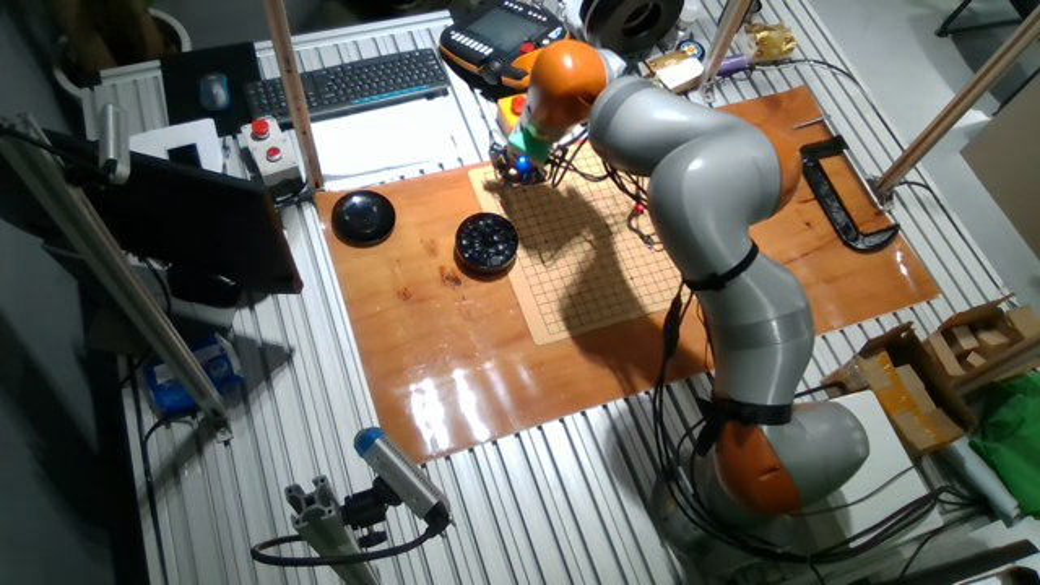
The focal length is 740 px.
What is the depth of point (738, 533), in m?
1.154
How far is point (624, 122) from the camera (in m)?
1.062
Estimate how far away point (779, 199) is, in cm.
95.7
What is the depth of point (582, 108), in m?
1.231
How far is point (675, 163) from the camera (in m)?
0.941
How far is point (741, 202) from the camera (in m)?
0.925
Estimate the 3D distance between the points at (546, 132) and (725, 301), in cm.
51.6
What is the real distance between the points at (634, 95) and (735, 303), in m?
0.341
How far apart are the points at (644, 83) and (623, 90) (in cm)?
3.4
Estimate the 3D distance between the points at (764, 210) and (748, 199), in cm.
4.1
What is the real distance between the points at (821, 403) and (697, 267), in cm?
27.4
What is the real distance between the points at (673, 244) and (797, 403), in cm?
29.2
